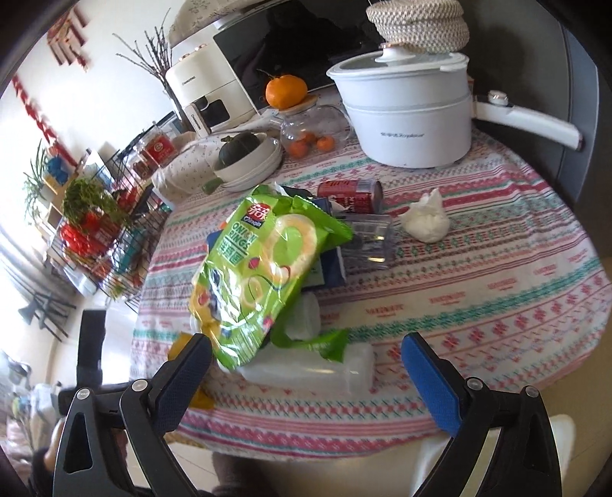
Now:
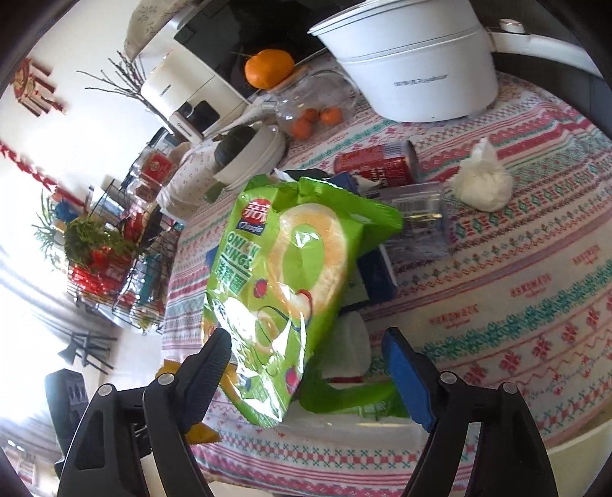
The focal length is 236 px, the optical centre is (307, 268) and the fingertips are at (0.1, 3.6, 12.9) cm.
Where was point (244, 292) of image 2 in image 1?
[241, 264]
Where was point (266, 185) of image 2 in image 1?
[267, 194]
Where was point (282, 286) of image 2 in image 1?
[270, 262]
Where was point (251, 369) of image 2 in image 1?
[234, 321]
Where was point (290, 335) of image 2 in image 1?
[271, 293]
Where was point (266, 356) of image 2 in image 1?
[249, 310]
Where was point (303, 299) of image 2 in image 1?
[284, 270]
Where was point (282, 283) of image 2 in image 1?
[271, 260]
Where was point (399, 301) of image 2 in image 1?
[345, 294]
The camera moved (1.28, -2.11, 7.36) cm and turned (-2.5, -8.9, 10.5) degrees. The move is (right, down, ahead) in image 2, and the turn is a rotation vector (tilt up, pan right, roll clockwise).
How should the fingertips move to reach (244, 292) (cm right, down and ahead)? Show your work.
Match in image 1: (241, 264)
Lens distortion: small
Without the rotation = (241, 264) rotated by (2.5, 8.9, -10.5) degrees = (278, 262)
Shift in x = 278 - 244 = 34 px
Pixels from centre = 278 - 307 = -29 px
Depth = (focal length * move right - pixels from centre * move ahead) / shift = (236 * 1.28 - (-29) * 7.36) / 34 = (302.08 - (-213.44)) / 34 = 515.52 / 34 = 15.2 cm
Right of the camera = (x - centre x) * depth / focal length = (244 - 307) * 15.2 / 236 = -4.1 cm
Down from the camera = (y - centre y) * depth / focal length = (292 - 268) * 15.2 / 236 = 1.5 cm
Offset = (right, down, depth) - fingertips = (-4.1, 1.5, 15.2) - (0.1, 3.6, 12.9) = (-4.2, -2.1, 2.3) cm
Between the fingers? no
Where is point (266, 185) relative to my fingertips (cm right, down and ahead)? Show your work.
Match in image 1: (267, 194)
Lens distortion: small
Without the rotation = (267, 194) rotated by (2.5, 8.9, -10.5) degrees = (290, 189)
Shift in x = 290 - 266 = 24 px
Pixels from centre = 290 - 307 = -17 px
Depth = (focal length * move right - pixels from centre * move ahead) / shift = (236 * 1.28 - (-17) * 7.36) / 24 = (302.08 - (-125.12)) / 24 = 427.2 / 24 = 17.8 cm
Right of the camera ≈ -3.3 cm
Down from the camera ≈ -6.6 cm
Offset = (right, down, depth) - fingertips = (-3.3, -6.6, 17.8) - (0.1, 3.6, 12.9) = (-3.4, -10.2, 4.9) cm
Between the fingers? no
